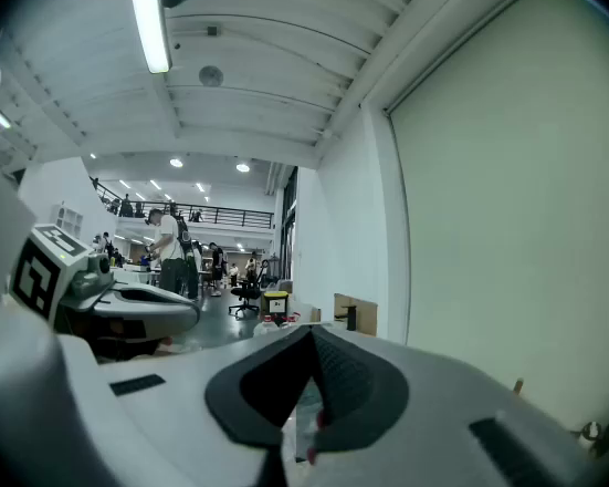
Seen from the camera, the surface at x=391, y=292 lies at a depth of 91 cm.
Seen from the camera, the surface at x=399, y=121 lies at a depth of 107 cm.
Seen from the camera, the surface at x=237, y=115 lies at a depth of 170 cm.
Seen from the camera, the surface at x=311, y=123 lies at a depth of 186 cm.
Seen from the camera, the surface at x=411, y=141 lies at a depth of 97 cm.
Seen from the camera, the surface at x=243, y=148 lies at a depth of 202 cm.
